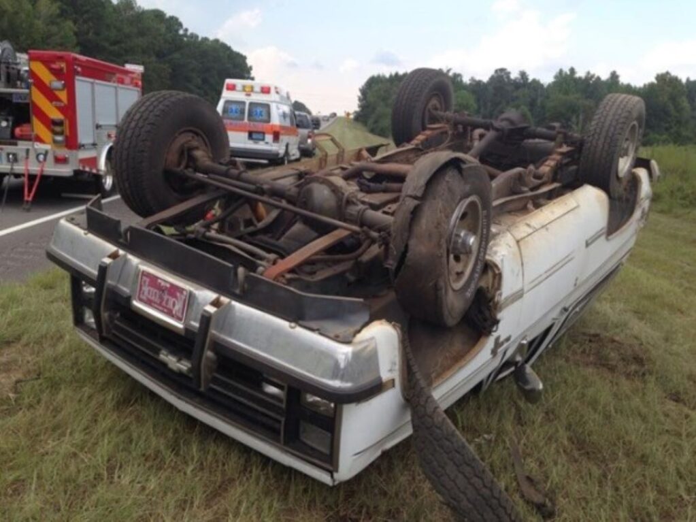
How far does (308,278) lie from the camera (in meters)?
2.86

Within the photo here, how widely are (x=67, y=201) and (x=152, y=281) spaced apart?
7276 mm

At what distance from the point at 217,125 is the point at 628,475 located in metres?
2.72

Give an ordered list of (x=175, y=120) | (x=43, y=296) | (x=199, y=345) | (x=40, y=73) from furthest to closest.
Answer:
(x=40, y=73) → (x=43, y=296) → (x=175, y=120) → (x=199, y=345)

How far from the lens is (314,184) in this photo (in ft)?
10.4

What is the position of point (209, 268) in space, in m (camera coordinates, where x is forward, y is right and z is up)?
(2.43, -0.51, -0.03)

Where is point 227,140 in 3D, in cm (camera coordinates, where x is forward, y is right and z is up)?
(378, -69, 69)

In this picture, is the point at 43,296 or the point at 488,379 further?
the point at 43,296

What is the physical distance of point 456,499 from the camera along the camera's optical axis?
2.27m

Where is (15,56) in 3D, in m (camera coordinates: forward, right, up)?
(9.19, -4.63, 2.84)

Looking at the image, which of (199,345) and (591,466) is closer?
(199,345)

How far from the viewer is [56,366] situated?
3229mm

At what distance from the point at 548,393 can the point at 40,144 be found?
7389 mm

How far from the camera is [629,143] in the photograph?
451 cm

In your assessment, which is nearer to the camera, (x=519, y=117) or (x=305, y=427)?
(x=305, y=427)

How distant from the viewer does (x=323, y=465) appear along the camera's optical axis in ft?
7.37

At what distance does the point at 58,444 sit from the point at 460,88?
68414mm

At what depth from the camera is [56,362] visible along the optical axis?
3300mm

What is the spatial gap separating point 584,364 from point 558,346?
9.4 inches

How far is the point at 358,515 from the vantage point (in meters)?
2.51

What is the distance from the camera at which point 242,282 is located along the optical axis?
2.34 m

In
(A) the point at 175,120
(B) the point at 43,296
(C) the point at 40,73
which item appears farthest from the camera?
(C) the point at 40,73

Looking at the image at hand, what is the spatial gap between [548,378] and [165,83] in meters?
57.0
